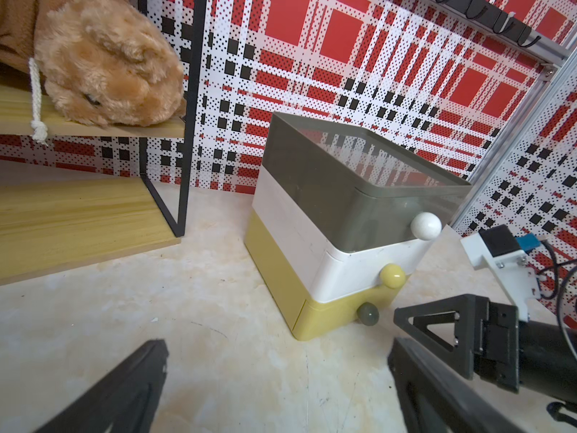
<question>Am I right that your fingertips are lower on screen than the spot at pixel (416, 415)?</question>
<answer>no</answer>
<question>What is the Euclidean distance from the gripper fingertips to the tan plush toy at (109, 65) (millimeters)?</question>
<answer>about 243 mm</answer>
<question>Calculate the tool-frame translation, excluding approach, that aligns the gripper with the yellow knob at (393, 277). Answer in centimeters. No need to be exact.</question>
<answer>right by 14 cm and down by 11 cm</answer>
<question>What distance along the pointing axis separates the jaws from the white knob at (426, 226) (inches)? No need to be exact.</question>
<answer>about 6 in</answer>
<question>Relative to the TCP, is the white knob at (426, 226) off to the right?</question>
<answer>yes</answer>
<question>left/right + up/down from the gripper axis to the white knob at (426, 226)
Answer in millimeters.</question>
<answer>right by 155 mm and down by 38 mm</answer>
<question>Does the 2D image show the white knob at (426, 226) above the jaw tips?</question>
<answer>yes</answer>
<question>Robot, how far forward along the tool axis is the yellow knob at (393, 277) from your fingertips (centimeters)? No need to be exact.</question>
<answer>about 17 cm</answer>
